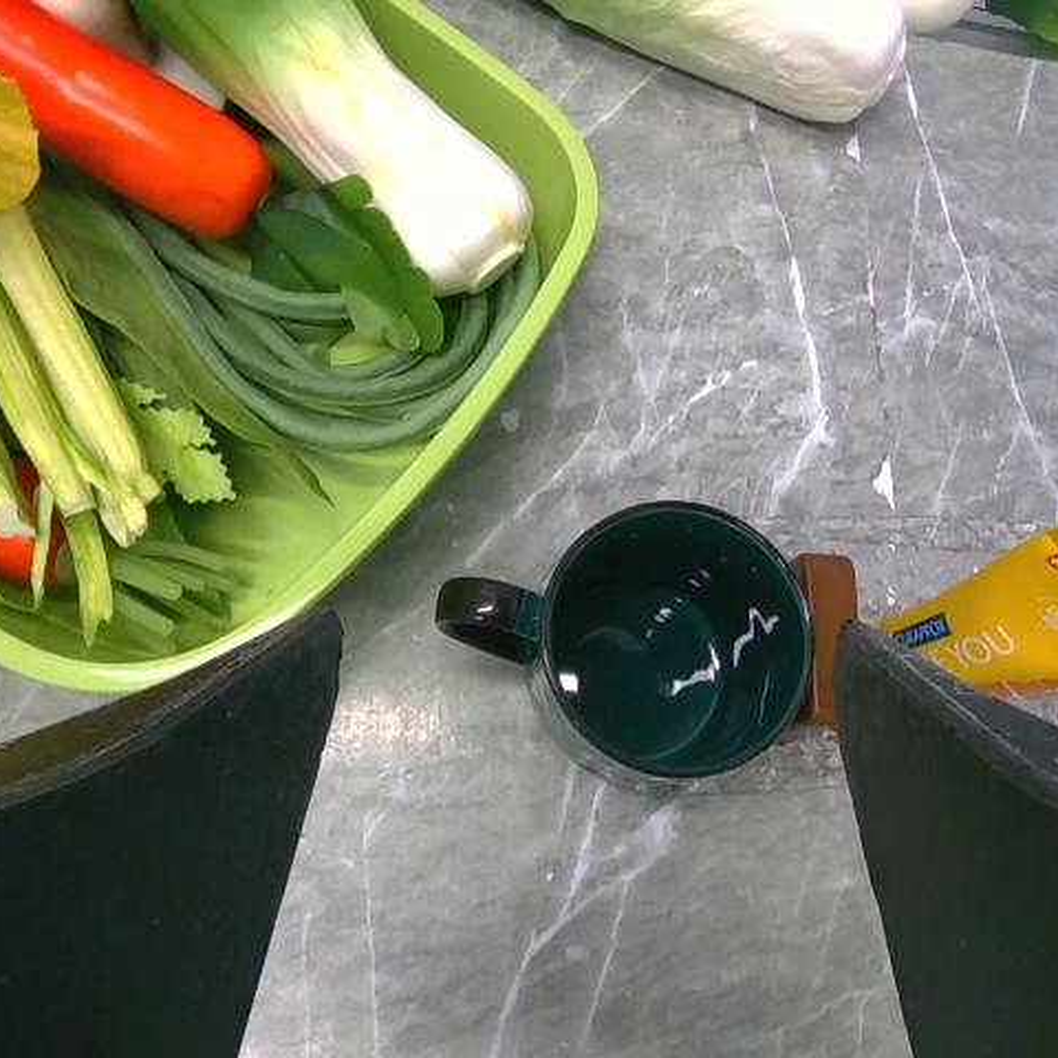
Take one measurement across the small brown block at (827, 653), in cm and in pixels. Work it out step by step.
Actual span: about 5.8 cm
Endpoints: (823, 553), (830, 725)
Apparent span = sqrt((830 - 823)^2 + (725 - 553)^2) = 172 px
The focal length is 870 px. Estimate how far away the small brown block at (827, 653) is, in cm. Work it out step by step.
Distance = focal length * actual span / apparent span = 870 * 5.8 / 172 = 29.3 cm
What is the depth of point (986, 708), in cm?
10.2
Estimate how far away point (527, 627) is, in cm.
27.9
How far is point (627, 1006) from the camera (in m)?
0.32
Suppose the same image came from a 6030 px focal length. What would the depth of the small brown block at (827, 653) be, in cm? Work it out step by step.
Distance = focal length * actual span / apparent span = 6030 * 5.8 / 172 = 203.3 cm
